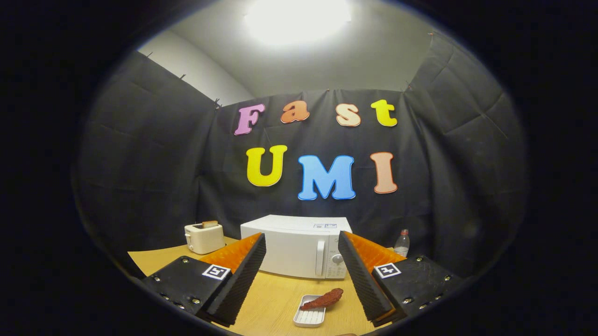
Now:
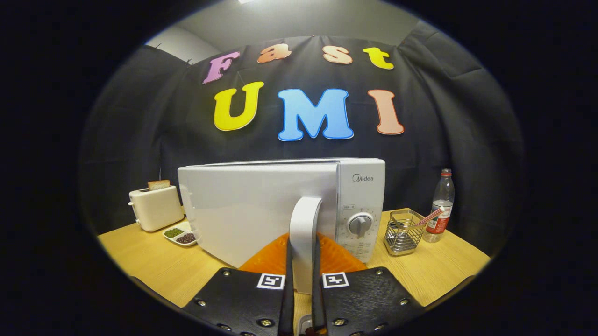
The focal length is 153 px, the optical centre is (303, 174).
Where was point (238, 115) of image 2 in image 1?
[267, 174]
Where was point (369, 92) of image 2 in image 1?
[371, 156]
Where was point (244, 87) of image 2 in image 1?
[271, 149]
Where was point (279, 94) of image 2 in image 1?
[299, 159]
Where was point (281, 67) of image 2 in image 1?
[300, 129]
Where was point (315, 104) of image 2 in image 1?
[327, 170]
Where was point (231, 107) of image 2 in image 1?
[261, 166]
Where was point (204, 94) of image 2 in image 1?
[237, 145]
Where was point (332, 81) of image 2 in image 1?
[342, 145]
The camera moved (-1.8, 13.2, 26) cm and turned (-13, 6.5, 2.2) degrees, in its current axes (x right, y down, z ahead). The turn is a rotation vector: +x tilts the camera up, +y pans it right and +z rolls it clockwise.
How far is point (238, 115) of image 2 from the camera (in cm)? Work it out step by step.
In image 1: (267, 174)
Lens distortion: too large to triangulate
Depth by eye ≈ 67.4 cm
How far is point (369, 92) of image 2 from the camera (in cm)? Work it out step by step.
In image 1: (371, 156)
Lens distortion: too large to triangulate
Depth by eye ≈ 62.2 cm
